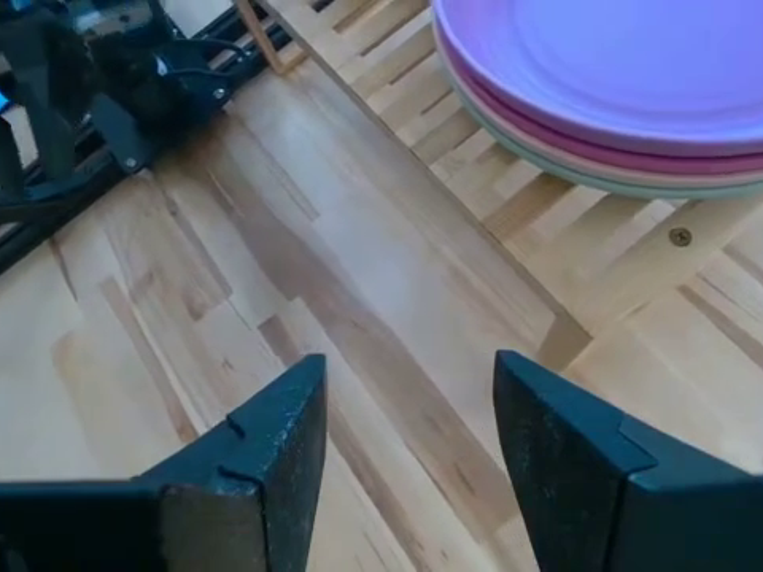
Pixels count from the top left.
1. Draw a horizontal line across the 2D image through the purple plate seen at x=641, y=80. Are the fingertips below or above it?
below
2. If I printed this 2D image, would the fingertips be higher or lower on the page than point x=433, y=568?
higher
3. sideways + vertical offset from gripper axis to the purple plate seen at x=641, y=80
right: 3.7 in; up: 2.4 in
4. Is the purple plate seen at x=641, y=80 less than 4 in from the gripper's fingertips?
no
